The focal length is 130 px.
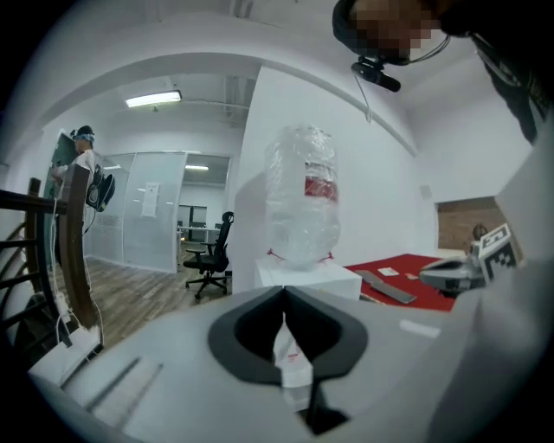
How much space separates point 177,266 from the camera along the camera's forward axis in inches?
88.48

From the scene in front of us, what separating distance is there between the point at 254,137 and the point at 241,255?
554 millimetres

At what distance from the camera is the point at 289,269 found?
357 millimetres

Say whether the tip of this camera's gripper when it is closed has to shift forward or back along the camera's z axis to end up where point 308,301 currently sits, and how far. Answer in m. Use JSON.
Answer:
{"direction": "back", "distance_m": 0.032}

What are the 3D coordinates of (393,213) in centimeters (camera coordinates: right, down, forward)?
(99.7, -8.7, 95.3)

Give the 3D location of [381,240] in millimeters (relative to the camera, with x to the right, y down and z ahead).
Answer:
(775, 132, 866)

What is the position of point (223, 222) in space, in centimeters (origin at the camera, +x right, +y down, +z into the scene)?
(-74.1, -0.3, 163.5)

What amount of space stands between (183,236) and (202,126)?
422.4 cm

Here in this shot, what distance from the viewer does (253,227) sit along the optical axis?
1.783 feet

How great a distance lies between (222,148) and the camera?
2.27 meters

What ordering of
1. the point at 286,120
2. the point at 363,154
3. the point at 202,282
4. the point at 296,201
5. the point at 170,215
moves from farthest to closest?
the point at 170,215 > the point at 202,282 > the point at 363,154 > the point at 286,120 > the point at 296,201

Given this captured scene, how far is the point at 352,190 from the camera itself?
767mm

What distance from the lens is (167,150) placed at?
1.90 m

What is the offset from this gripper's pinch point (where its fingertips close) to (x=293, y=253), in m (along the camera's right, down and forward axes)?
(0.026, 0.024, 0.223)

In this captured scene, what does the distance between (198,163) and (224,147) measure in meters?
1.63

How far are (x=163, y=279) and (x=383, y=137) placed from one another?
348.4cm

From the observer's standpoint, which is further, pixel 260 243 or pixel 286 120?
pixel 286 120

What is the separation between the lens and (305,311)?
0.08 metres

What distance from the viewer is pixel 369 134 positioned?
888 mm

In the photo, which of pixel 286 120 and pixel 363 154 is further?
pixel 363 154

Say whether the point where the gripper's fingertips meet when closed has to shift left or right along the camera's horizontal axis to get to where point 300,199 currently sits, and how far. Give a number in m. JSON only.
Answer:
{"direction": "right", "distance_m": 0.043}

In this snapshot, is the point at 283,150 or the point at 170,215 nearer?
the point at 283,150

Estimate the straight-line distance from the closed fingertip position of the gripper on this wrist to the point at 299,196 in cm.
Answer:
24.8

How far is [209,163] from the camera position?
330.4 cm

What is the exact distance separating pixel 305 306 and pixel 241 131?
123.89 inches

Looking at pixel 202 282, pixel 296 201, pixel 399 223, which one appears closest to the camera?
pixel 296 201

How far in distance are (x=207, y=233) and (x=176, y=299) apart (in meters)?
3.88
